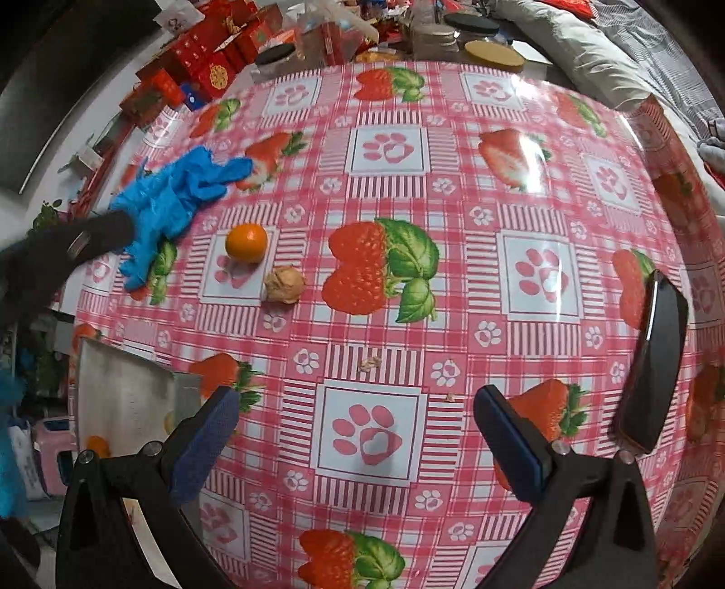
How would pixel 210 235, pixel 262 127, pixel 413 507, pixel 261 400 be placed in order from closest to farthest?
pixel 413 507 < pixel 261 400 < pixel 210 235 < pixel 262 127

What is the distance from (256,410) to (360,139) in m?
0.261

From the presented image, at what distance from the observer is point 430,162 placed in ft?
0.710

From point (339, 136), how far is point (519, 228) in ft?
0.631

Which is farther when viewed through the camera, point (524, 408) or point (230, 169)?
point (230, 169)

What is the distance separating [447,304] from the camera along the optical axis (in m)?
0.187

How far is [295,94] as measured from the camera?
277 millimetres

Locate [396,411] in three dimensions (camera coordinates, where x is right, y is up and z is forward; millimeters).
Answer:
(27, -68, 177)

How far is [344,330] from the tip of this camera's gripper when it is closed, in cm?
7.2

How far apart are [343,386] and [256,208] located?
0.585 ft

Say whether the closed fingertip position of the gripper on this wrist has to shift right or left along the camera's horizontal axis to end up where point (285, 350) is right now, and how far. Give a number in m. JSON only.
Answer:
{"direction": "left", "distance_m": 0.053}

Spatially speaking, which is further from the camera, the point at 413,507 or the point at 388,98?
the point at 388,98

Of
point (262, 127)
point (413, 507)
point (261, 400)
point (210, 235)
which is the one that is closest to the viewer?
point (413, 507)

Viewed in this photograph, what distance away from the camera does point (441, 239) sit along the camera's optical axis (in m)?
0.198

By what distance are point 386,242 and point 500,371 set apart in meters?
0.125

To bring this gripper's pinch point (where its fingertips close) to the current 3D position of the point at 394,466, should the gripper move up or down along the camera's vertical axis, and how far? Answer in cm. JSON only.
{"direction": "down", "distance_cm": 7.1}

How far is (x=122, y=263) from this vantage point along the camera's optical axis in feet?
0.833

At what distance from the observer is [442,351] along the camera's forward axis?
7.11 inches

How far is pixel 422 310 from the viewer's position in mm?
189

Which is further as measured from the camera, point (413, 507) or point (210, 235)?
point (210, 235)

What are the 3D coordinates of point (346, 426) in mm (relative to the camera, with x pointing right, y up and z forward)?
(-7, -80, 181)

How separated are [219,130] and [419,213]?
0.996ft

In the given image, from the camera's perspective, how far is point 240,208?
0.796 feet

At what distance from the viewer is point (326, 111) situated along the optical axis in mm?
258

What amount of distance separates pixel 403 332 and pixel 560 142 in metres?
0.273

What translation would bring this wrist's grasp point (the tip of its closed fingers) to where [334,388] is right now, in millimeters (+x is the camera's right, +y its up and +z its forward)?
(-16, -18, 59)

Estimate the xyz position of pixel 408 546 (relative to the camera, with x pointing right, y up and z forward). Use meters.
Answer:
(0.039, -0.176, 0.149)
